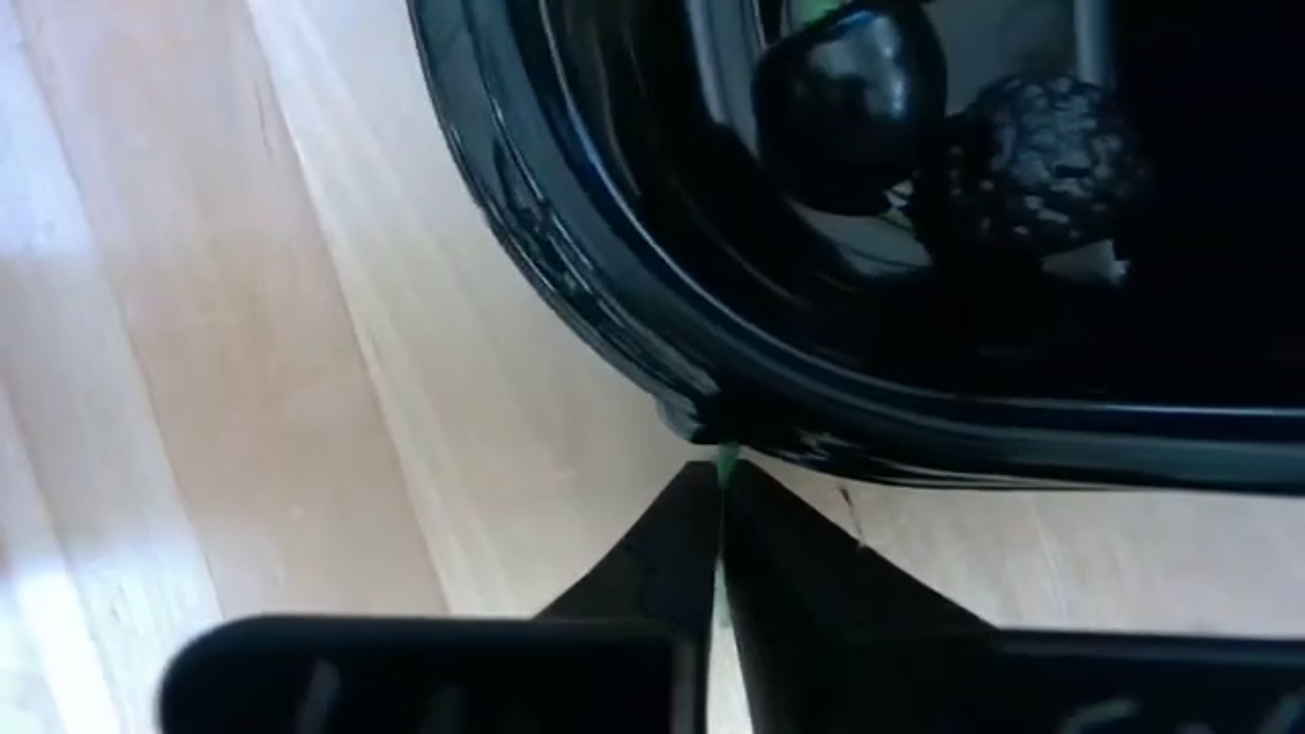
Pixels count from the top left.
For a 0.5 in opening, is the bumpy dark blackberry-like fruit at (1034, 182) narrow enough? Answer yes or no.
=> No
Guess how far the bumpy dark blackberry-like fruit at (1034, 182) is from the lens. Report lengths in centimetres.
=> 8.1 cm
